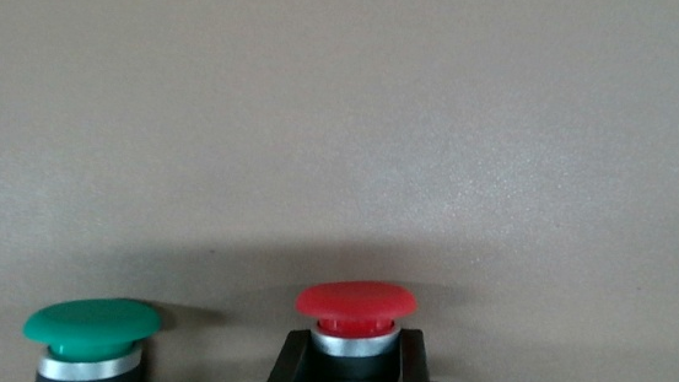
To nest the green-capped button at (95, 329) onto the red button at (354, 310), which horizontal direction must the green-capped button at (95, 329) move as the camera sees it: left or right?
Right

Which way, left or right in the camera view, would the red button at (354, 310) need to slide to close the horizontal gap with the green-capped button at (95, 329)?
Left

